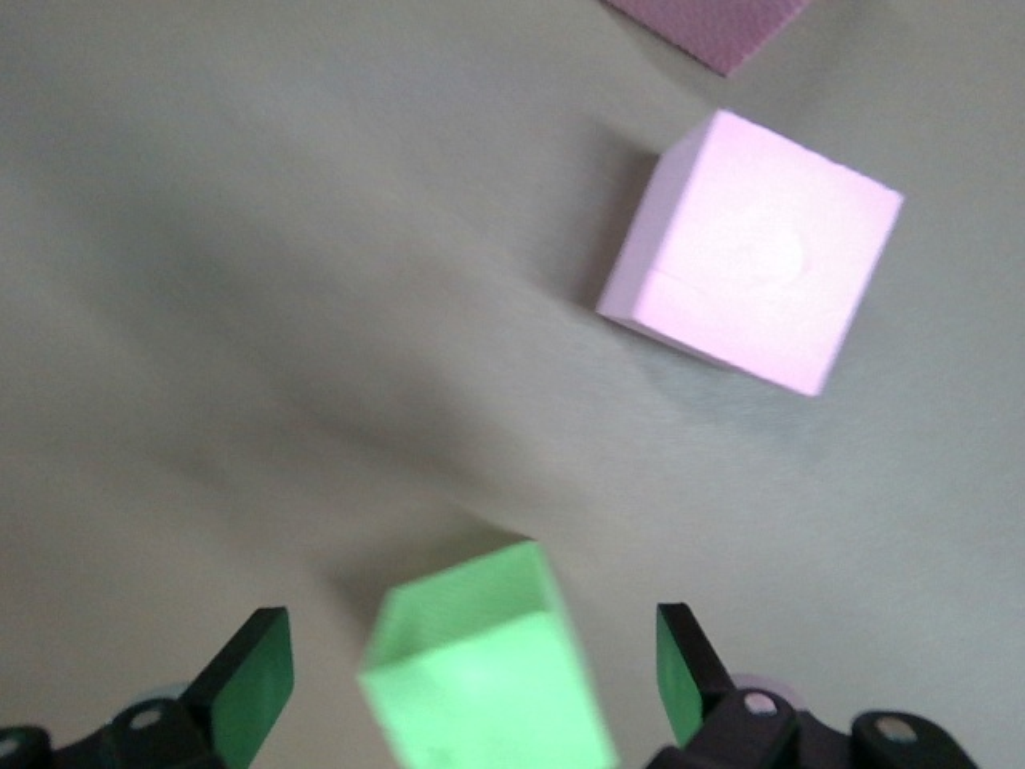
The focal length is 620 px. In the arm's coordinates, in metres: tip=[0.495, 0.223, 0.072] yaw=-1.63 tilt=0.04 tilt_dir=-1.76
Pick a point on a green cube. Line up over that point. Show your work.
Green cube: pixel (482, 665)
Spot straight below the gripper: (478, 517)
Offset right in the image: about 0.001 m
Offset up in the image: about -0.025 m
Image right, in the arm's axes = (cos(yaw), sin(yaw)) = (cos(-1.63), sin(-1.63)) = (-0.059, -0.998)
Image up, in the arm's axes = (-sin(yaw), cos(yaw)) = (0.998, -0.059)
Move = offset right * image right + offset up * image up = 0.001 * (-0.059, -0.998) + (-0.025) * (0.998, -0.059) = (-0.025, 0.000) m
New position = tip + move = (0.495, 0.223) + (-0.025, 0.000) = (0.470, 0.223) m
Distance to move = sqrt((-0.025)^2 + 0.000^2) = 0.025 m
Lined up to begin with (within 0.02 m)? 0.025 >= 0.02, so no
